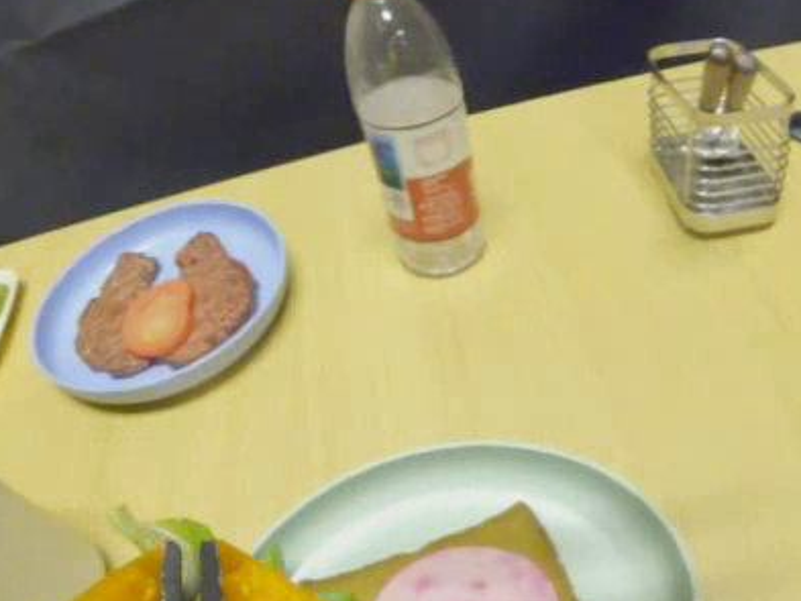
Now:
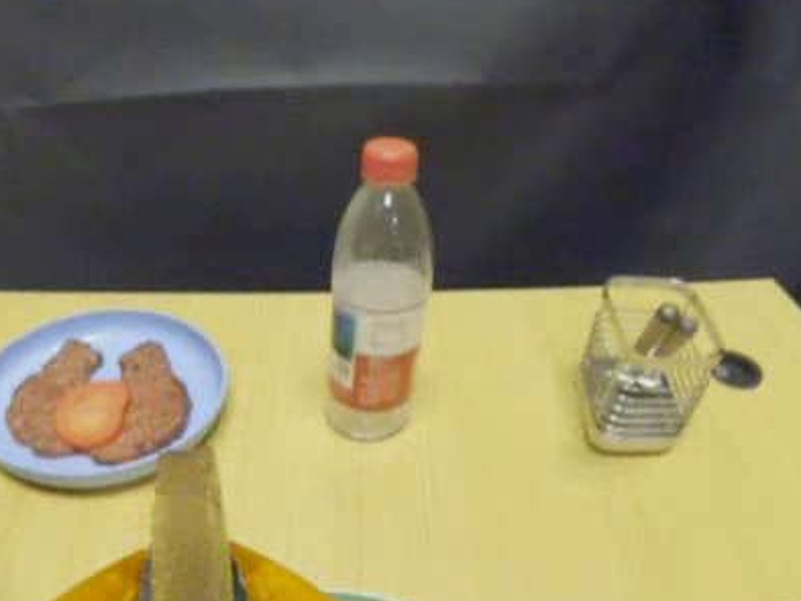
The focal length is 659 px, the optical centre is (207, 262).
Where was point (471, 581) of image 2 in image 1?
[605, 408]
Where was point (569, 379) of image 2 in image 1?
[643, 167]
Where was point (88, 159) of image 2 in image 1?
[97, 81]
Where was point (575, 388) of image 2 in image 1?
[653, 174]
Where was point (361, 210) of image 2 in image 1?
[361, 29]
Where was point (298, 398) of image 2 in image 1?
[366, 249]
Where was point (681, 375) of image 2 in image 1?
[758, 133]
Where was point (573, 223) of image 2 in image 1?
[604, 30]
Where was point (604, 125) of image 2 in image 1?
out of view
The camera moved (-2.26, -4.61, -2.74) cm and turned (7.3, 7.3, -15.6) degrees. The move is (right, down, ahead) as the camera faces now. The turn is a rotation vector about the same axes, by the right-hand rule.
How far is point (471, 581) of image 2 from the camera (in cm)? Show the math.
Match in image 1: (605, 408)
Lens distortion: too large to triangulate
Estimated depth ≈ 33.1 cm
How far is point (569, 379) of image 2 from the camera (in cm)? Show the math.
Match in image 1: (643, 167)
Lens distortion: too large to triangulate
Estimated depth ≈ 48.4 cm
